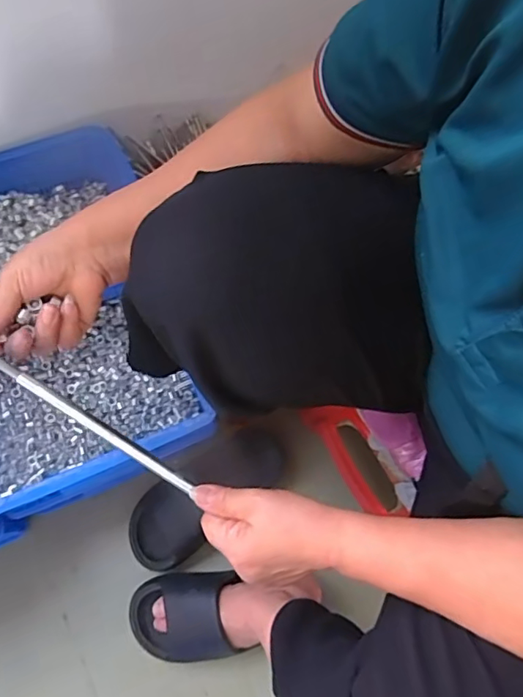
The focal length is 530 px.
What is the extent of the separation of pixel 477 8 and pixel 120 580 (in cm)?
77.3

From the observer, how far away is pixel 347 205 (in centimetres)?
35.6

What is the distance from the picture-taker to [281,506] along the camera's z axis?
15.83 inches

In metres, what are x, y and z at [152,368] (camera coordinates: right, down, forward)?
(-0.111, 0.021, 0.532)

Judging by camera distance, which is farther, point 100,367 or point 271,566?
point 100,367

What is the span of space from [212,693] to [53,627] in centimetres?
24.0

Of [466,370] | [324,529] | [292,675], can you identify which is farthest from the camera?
[292,675]

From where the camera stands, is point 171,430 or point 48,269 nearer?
point 48,269

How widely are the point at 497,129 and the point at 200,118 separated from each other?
2.022 ft

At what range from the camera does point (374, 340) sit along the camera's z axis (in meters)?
0.397

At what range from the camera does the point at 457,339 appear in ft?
0.983

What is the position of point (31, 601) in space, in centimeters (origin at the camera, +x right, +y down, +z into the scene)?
(-33.1, 36.4, 74.4)

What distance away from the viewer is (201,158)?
1.396ft

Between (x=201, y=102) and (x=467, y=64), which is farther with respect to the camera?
(x=201, y=102)

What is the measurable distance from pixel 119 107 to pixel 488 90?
0.579 metres

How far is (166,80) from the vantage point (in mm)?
704

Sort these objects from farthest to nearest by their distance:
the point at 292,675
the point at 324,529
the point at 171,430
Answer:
1. the point at 171,430
2. the point at 292,675
3. the point at 324,529

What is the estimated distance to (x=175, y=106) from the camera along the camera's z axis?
2.461ft

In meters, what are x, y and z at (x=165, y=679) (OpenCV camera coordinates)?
(-0.132, 0.456, 0.725)

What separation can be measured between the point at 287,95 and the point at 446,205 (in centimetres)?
17.7

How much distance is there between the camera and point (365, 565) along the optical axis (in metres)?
0.387

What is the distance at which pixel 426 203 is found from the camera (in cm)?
31.9

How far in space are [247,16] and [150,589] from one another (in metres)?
0.769
